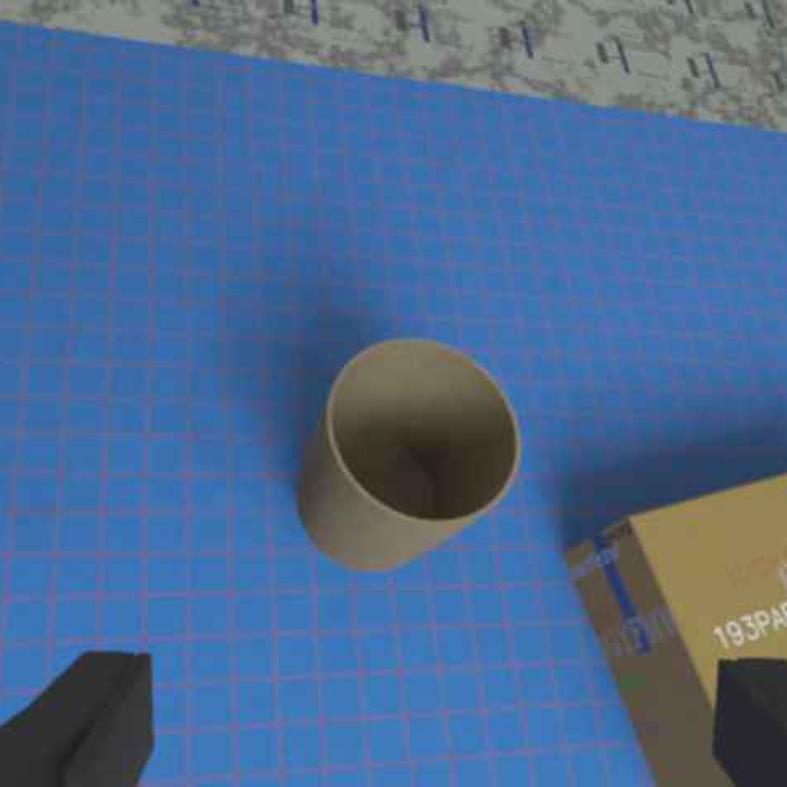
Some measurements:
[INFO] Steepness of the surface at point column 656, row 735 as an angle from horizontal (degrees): 90
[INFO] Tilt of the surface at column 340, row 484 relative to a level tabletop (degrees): 89
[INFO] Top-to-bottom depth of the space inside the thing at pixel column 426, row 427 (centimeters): 6.1
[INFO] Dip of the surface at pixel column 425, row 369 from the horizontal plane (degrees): 87
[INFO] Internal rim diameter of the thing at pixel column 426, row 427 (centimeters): 5.6
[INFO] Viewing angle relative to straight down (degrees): 32
